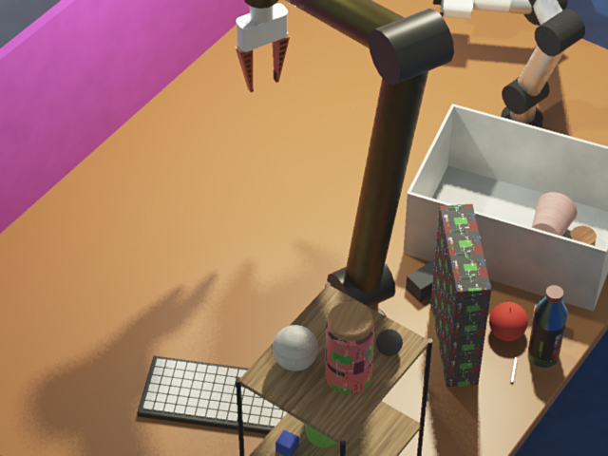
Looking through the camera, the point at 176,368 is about 9.4 ft away.
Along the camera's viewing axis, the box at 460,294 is 8.7 ft out.
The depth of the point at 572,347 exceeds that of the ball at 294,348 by 2.1 ft.
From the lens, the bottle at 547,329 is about 9.2 ft away.
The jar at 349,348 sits 7.2 ft from the camera.
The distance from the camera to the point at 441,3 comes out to 11.0 ft.
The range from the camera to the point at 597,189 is 10.2 ft.
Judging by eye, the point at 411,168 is 10.6 ft from the camera.
